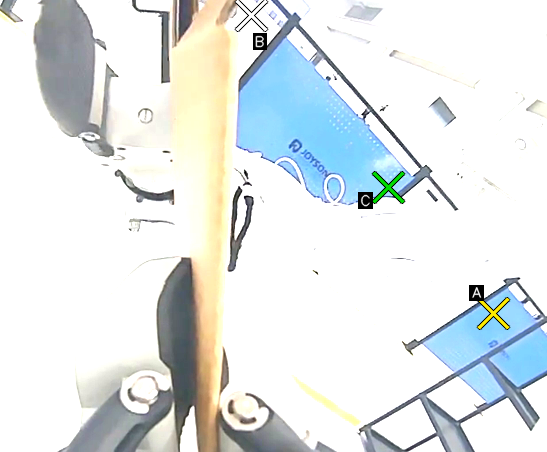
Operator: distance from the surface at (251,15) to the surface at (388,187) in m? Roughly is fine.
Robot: 1.6 meters.
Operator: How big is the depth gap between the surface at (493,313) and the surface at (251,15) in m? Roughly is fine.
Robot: 1.0 meters.
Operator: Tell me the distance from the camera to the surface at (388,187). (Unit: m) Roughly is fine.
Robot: 3.5 meters.
